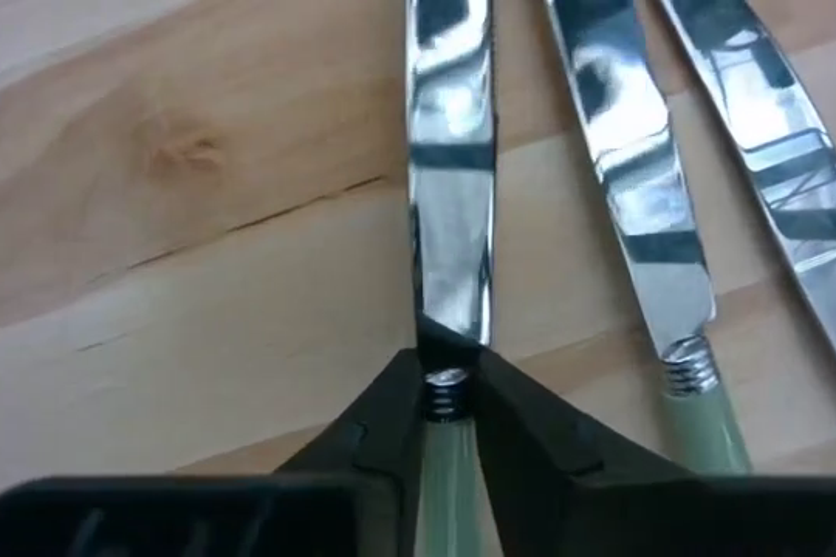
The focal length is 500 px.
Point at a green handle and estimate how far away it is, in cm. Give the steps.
Location: (702, 416)
Endpoints: (676, 441), (737, 424)
Size in pixels = √((737 − 676)² + (441 − 424)²) = 63 px
Physical size ≈ 1.3 cm
Depth = focal length × physical size / size in pixels = 500 × 1.3 / 63 = 10.3 cm
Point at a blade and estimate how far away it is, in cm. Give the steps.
Location: (448, 71)
Endpoints: (409, 178), (494, 176)
Size in pixels = √((494 − 409)² + (178 − 176)²) = 85 px
Physical size ≈ 1.5 cm
Depth = focal length × physical size / size in pixels = 500 × 1.5 / 85 = 8.8 cm
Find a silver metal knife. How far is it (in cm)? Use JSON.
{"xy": [829, 239], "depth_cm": 10.0}
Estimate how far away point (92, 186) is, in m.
0.096
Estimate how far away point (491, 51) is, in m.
0.087
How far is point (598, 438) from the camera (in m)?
0.067
